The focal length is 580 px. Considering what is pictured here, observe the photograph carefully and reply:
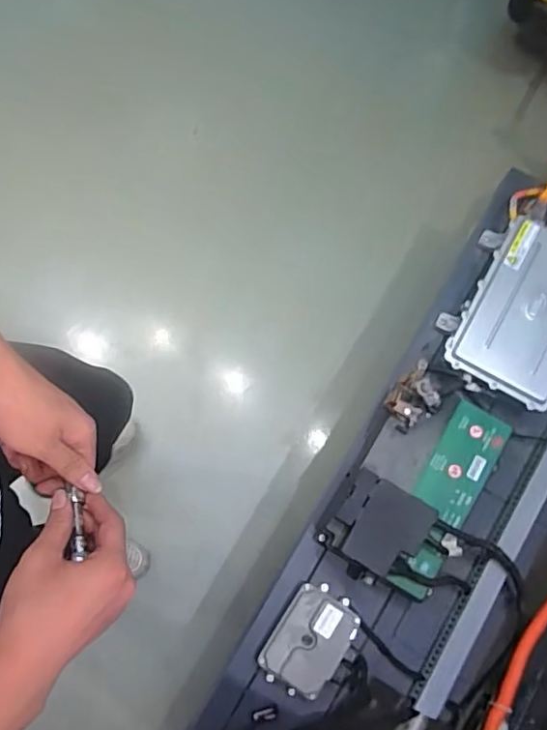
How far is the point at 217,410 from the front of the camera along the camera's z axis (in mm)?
1527

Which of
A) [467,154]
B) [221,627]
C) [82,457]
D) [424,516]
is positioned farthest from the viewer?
[467,154]

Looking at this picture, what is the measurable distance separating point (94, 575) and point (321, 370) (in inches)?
50.00

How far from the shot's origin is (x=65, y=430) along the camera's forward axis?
0.398 meters

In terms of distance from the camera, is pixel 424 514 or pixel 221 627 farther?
pixel 221 627

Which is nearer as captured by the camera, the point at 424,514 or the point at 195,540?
the point at 424,514

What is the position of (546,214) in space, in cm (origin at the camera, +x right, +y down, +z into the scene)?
(50.7, -27.4, 119.5)

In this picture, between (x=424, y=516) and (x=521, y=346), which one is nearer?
(x=424, y=516)

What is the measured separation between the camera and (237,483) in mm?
1396

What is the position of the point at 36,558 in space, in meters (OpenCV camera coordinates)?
(-0.159, 0.130, 0.366)

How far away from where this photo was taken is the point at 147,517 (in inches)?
52.16

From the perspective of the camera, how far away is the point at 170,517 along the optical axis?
1333 millimetres

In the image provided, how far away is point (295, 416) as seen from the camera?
1.523m

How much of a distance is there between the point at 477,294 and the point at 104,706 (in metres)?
1.215

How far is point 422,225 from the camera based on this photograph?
1.723 m

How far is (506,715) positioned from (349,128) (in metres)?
1.809

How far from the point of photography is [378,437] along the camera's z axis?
3.371 feet

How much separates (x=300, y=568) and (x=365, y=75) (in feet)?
5.847

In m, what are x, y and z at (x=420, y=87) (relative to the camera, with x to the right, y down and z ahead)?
(0.444, -0.841, 1.972)

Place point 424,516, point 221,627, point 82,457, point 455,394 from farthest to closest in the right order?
point 221,627 > point 455,394 > point 424,516 > point 82,457

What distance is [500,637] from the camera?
1.002 metres

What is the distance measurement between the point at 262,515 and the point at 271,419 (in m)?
0.272

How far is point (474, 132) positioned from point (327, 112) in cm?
60.5
